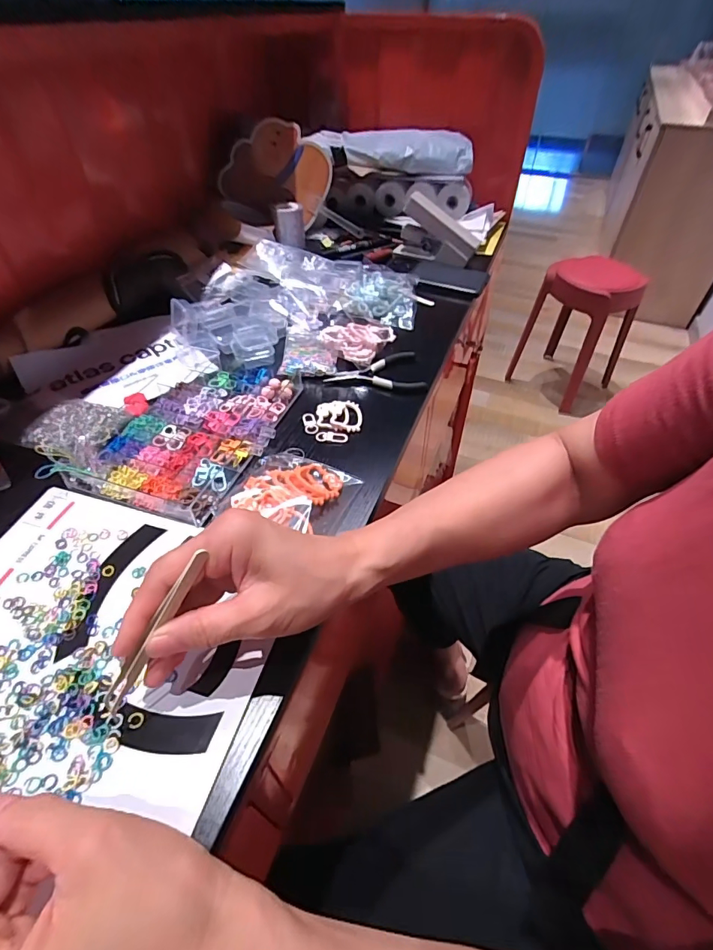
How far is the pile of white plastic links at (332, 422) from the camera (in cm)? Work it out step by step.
Edges: (301, 422), (363, 422)
Real size across the line of sight ~ 6.4 cm
Apparent size = 363 - 301 = 62 px
Focal length ~ 450 px
Depth = focal length * real size / apparent size = 450 * 6.4 / 62 = 46.5 cm
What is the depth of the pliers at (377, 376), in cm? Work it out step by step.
Edges: (322, 381), (425, 382)
Real size across the line of sight ~ 11.8 cm
Apparent size = sqrt((425 - 322)**2 + (382 - 381)**2) = 103 px
Depth = focal length * real size / apparent size = 450 * 11.8 / 103 = 51.6 cm
